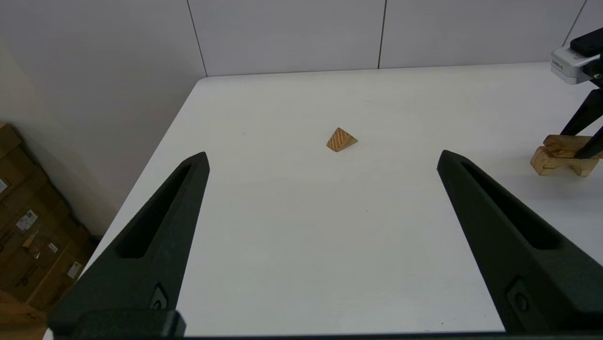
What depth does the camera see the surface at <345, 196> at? 39.4 cm
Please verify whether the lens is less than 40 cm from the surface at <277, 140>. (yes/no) no
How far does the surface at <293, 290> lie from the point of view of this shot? 29.9 cm
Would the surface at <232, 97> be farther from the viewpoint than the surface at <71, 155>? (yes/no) no
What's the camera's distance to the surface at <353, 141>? 48.2 cm
